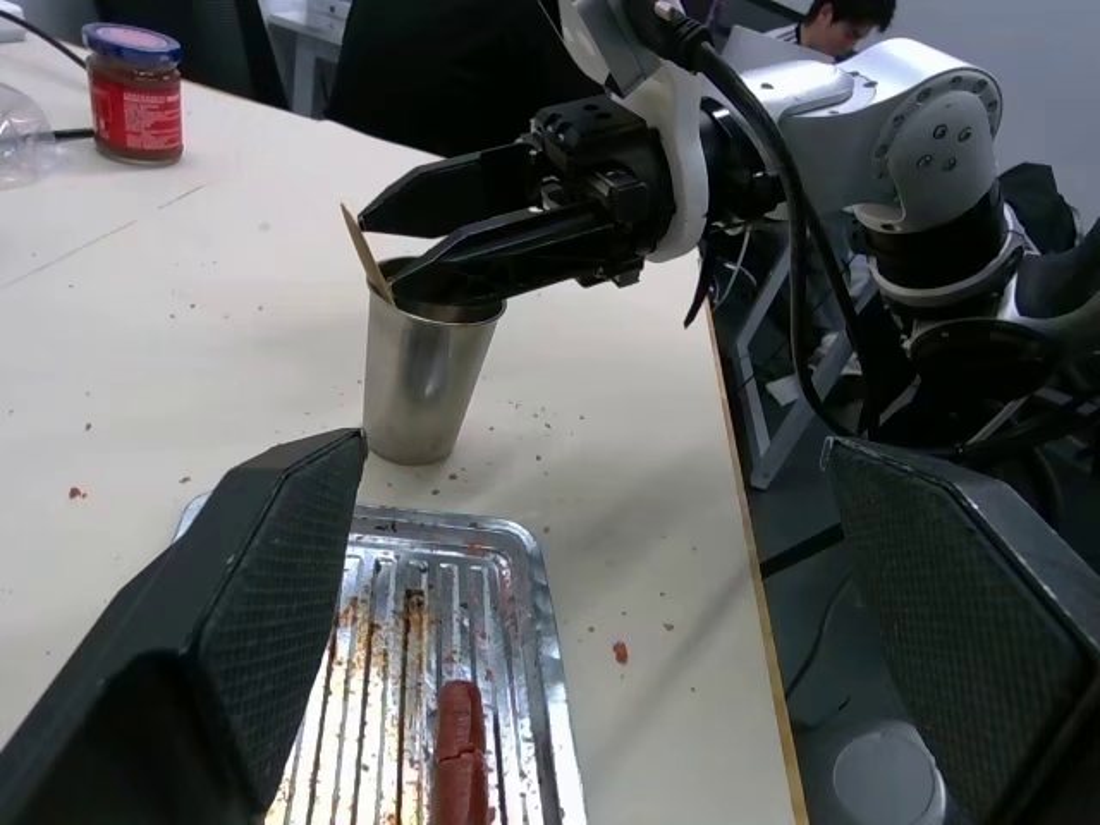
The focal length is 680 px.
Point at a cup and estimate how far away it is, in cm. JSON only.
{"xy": [425, 348], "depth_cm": 27.2}
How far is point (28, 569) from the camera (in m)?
0.227
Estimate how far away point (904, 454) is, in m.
0.088
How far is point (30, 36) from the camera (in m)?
0.646
